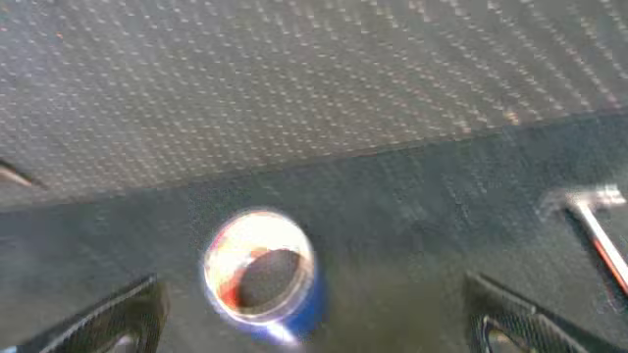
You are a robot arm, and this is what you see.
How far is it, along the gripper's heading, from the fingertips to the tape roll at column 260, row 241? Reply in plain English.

The approach depth from the fingertips to the tape roll is about 6.6 inches.

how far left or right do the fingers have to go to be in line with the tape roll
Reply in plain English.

Measured left/right from the fingertips, the tape roll sits 2.1 inches to the left.

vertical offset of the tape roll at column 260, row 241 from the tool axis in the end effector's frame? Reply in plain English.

In gripper coordinates, the vertical correction needed to align with the tape roll at column 260, row 241 is 4.8 inches down.

